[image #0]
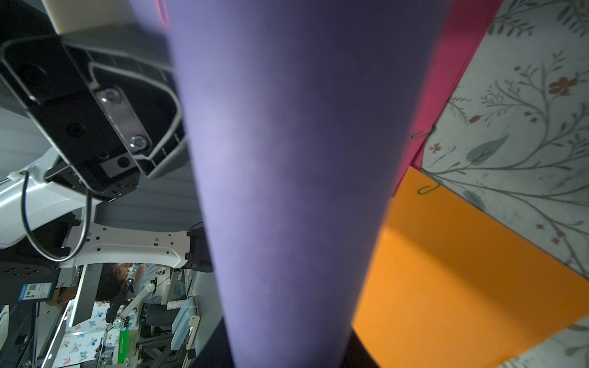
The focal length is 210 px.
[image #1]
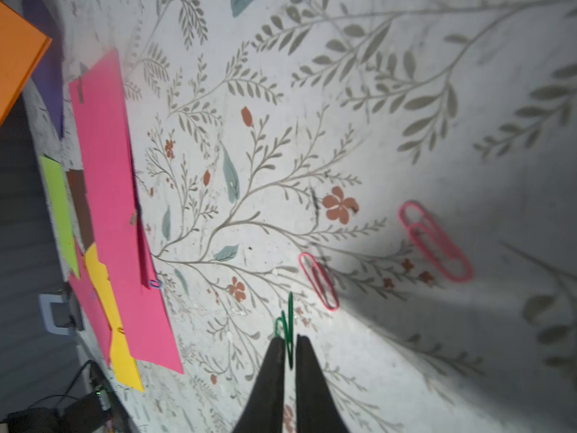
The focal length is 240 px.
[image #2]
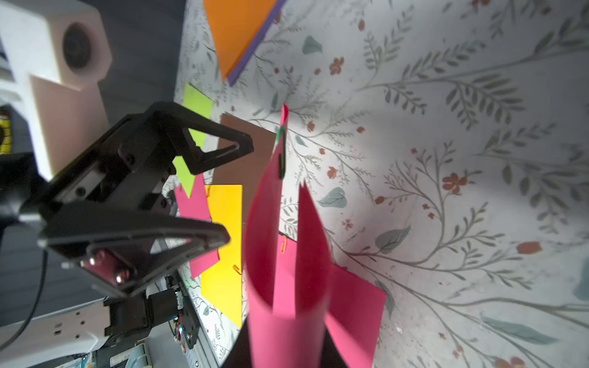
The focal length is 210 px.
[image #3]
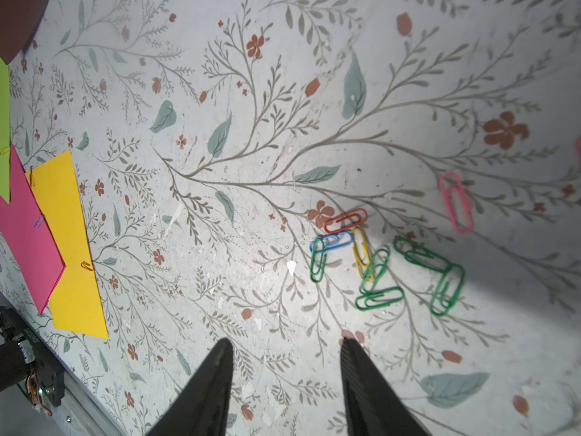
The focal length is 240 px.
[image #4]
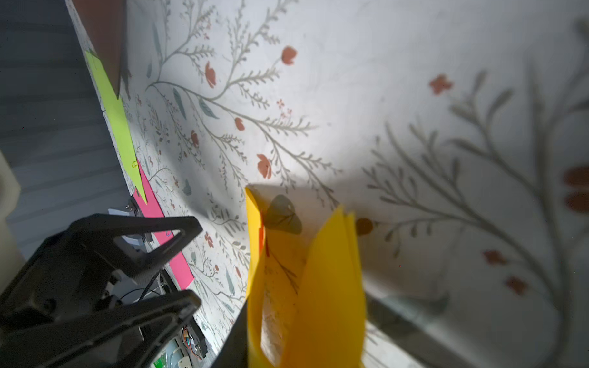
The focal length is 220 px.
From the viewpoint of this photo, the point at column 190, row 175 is 18.1 centimeters away.
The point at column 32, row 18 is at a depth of 37.0 centimeters.
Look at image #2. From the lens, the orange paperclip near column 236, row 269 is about 32.4 centimeters away.
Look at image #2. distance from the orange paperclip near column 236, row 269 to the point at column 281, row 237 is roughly 11.8 centimeters
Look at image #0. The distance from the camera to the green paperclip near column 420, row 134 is 23.0 centimeters.
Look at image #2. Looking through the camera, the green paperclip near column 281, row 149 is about 9.4 centimeters away.
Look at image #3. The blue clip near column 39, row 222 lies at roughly 32.8 centimeters from the camera.
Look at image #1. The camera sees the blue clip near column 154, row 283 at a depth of 23.6 centimeters.
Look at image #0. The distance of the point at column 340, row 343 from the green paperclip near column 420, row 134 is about 23.6 centimeters.
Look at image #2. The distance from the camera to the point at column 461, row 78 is 13.9 centimeters.
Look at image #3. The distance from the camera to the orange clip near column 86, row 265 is 28.6 centimeters.
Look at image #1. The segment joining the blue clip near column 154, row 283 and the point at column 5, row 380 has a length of 75.5 centimeters.
